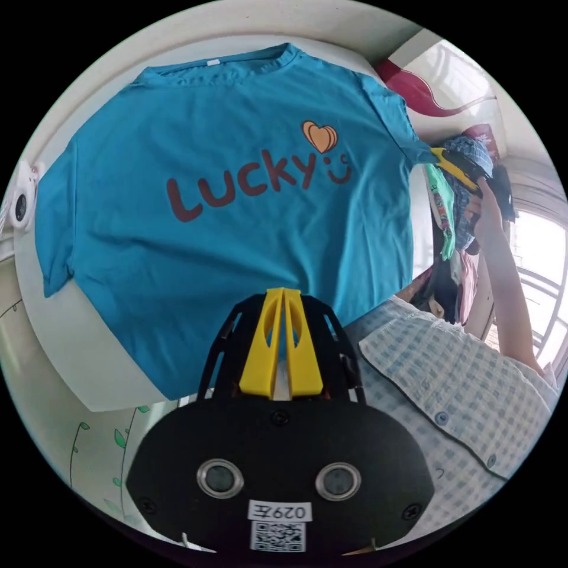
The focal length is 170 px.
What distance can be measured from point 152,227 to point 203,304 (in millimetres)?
101

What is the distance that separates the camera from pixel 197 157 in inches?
4.83

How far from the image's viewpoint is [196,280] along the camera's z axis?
0.534ft

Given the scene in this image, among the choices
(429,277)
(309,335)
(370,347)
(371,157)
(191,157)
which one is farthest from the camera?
(429,277)

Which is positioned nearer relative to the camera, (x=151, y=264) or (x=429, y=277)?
(x=151, y=264)

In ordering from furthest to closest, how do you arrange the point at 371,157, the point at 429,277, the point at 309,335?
the point at 429,277 → the point at 371,157 → the point at 309,335

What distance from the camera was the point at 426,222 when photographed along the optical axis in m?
0.27

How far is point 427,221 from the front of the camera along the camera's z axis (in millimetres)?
269

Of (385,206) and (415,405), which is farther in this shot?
(385,206)

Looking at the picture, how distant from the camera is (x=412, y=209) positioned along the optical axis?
0.769 feet

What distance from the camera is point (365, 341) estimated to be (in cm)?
25.7

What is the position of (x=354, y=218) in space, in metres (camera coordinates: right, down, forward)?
(0.090, -0.096, 0.202)

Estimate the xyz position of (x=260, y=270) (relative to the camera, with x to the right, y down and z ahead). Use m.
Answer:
(-0.030, -0.021, 0.184)

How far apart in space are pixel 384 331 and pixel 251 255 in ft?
0.82

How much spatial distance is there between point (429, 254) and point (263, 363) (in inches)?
17.05

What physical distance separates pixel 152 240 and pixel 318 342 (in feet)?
0.59

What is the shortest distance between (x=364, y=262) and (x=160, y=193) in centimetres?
27.4

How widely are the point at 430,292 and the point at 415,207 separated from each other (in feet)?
2.29

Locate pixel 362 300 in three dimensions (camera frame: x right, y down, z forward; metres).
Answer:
(0.120, 0.018, 0.250)

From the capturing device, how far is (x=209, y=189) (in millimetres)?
140

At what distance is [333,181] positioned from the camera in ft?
0.58

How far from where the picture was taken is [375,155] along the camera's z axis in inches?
6.79
